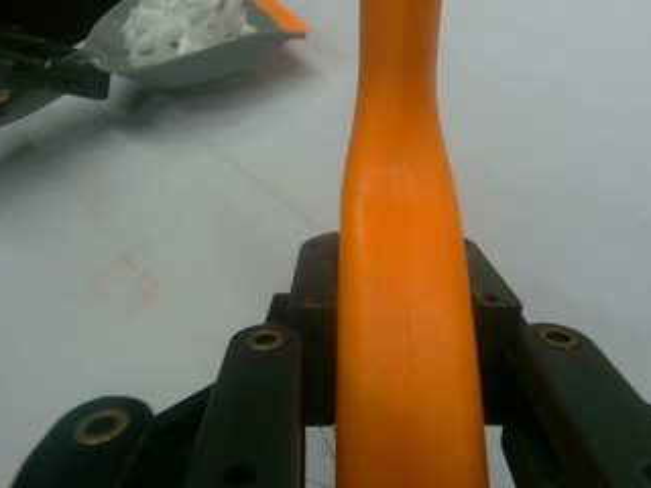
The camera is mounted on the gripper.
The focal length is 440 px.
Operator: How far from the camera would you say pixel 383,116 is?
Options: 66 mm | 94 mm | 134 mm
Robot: 94 mm
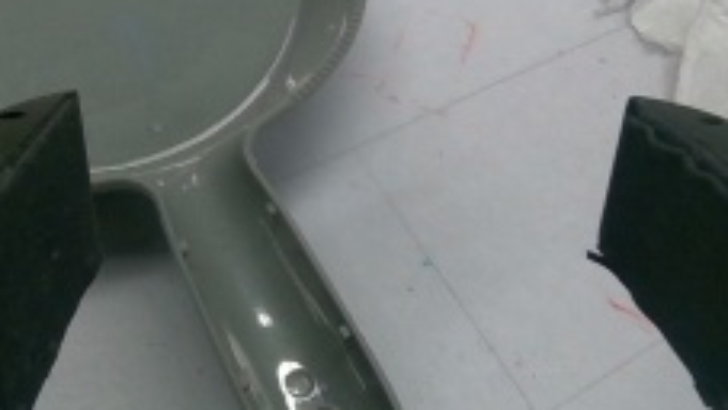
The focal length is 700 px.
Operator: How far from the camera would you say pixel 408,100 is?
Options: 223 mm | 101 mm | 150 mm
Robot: 223 mm
